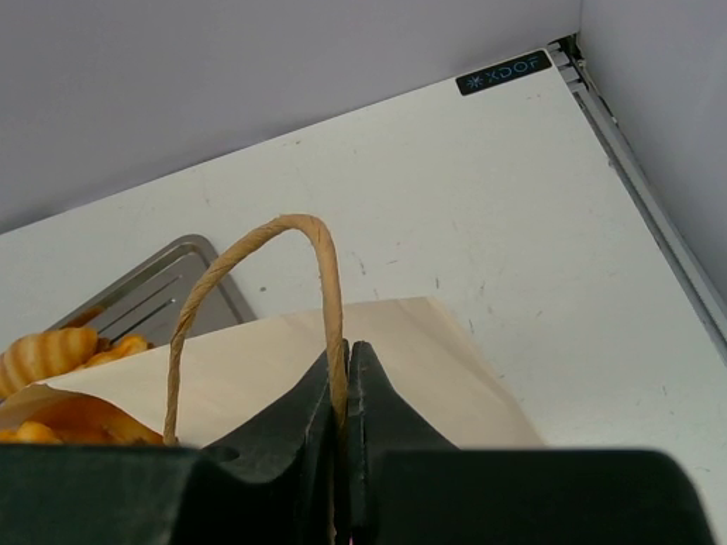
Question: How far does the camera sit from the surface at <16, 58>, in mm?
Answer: ~574mm

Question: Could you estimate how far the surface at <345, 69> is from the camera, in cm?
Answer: ~65.3cm

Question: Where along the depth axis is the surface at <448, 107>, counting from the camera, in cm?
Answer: ~66.2cm

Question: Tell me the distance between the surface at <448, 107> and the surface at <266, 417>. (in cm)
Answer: ~62.3cm

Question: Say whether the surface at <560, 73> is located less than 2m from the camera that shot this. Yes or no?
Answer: Yes

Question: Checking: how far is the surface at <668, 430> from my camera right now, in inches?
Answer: ~17.0in

